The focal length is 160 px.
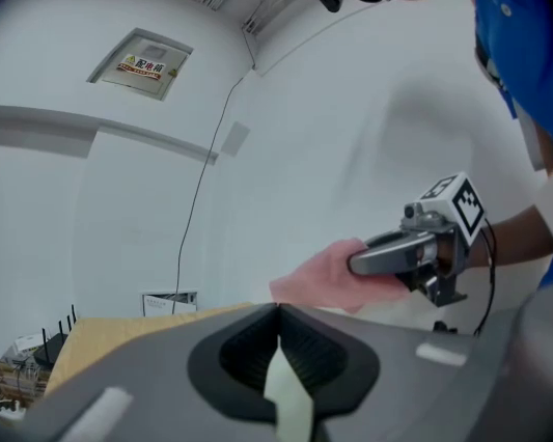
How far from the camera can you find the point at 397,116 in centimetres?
31.1

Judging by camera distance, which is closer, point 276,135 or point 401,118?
point 401,118

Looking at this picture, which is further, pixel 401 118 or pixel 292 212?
pixel 292 212

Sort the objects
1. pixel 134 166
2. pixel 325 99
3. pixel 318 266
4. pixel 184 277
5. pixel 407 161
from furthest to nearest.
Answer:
pixel 184 277
pixel 134 166
pixel 325 99
pixel 407 161
pixel 318 266

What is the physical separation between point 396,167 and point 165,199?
91.9 centimetres

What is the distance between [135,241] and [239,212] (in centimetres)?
52.7

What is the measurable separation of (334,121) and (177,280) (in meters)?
0.99

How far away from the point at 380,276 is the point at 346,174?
1.055ft

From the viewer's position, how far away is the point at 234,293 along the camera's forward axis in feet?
2.32

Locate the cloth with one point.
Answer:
(318, 278)

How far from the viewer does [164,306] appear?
1.969 feet

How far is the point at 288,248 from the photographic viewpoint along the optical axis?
0.51 metres

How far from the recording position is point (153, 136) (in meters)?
0.61

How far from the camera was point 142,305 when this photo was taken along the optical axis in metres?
0.57

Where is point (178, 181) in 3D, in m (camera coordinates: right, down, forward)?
(-0.507, -0.212, 0.727)

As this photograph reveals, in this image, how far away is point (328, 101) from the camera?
47.6cm

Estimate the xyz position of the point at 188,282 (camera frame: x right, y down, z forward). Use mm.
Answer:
(-476, 333, 743)

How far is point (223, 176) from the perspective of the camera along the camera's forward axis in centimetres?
85.8
